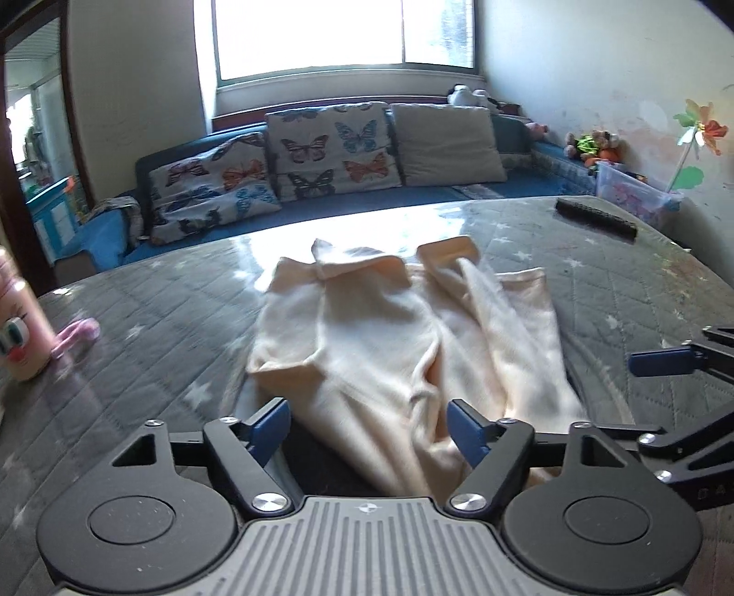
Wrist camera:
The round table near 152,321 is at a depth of 31 cm.
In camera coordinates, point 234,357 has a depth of 26 cm.
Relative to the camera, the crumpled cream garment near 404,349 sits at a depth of 24 cm.
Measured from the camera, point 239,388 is 24 cm away.
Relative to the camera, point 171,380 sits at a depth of 24 cm.
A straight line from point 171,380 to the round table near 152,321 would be 10 cm long.
